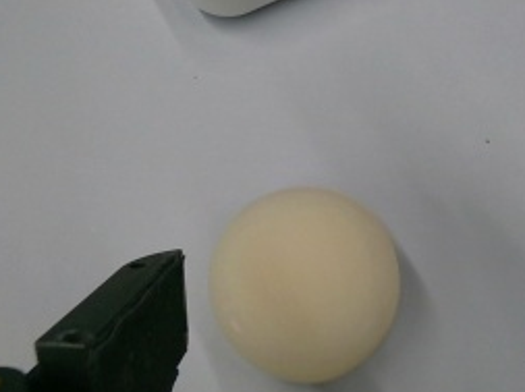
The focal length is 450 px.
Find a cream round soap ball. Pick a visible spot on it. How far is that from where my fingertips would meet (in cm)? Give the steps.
Where the fingertips would meet: pixel (350, 266), depth ≈ 11.2 cm
Cream round soap ball: pixel (304, 281), depth ≈ 14.8 cm
Forward = object depth − fingertip depth = 14.8 − 11.2 = 3.6 cm
Right of the fingertips ≈ -1.2 cm
Down from the fingertips ≈ 0.7 cm
Distance = √(forward² + right² + down²) = √(3.6² + (-1.2)² + 0.7²) = 3.9 cm
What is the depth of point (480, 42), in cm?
21.9
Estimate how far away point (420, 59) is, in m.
0.216
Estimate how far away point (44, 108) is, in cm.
20.8
